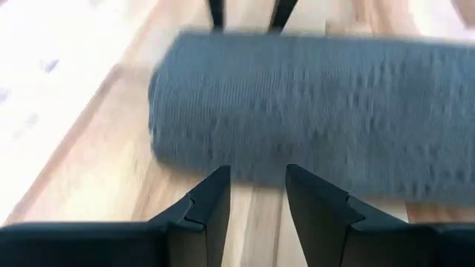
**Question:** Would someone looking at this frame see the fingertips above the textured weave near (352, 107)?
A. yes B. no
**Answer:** B

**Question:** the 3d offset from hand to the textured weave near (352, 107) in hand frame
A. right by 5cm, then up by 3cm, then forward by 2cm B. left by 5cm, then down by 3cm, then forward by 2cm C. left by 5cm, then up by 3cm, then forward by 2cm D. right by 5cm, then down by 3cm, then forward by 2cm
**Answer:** A

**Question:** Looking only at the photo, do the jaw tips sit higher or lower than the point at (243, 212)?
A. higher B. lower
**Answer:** A

